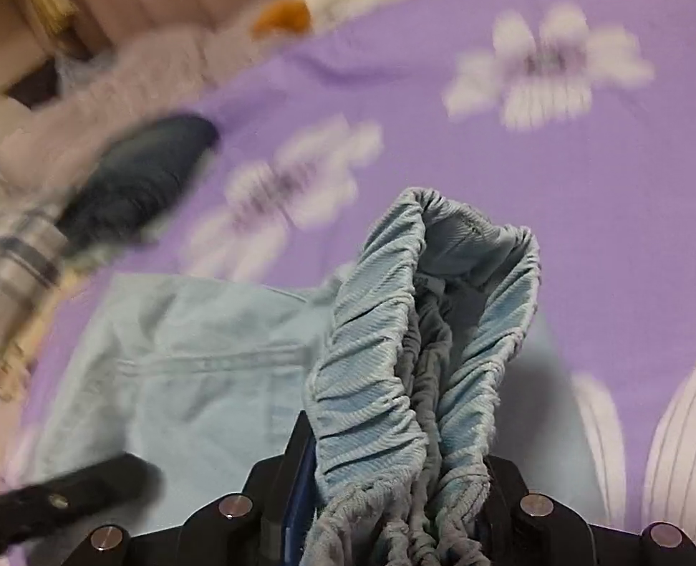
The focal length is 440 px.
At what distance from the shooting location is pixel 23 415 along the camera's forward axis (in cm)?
41.6

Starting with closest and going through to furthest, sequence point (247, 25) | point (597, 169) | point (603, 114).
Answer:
1. point (597, 169)
2. point (603, 114)
3. point (247, 25)

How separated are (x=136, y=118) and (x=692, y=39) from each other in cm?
109.1

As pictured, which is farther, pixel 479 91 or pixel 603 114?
pixel 479 91

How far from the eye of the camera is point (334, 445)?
3.39 inches

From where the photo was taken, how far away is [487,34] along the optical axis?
47.8 cm

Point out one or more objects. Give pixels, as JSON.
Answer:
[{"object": "pants", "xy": [184, 386]}, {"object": "bunched elastic waistband", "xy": [422, 378]}]

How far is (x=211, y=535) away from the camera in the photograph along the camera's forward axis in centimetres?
6.3

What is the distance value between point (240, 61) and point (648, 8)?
85.2cm

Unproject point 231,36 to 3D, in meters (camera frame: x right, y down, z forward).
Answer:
(-0.346, -0.711, 1.105)

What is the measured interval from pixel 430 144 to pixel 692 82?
0.25 metres

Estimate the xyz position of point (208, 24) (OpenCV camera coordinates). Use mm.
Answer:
(-510, -918, 1321)

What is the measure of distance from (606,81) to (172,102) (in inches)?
31.74

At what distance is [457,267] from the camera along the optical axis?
0.12 meters

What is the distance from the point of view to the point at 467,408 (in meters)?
0.09

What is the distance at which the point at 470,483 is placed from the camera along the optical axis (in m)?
0.08

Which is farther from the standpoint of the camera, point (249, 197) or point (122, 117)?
point (122, 117)

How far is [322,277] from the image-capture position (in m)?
0.31
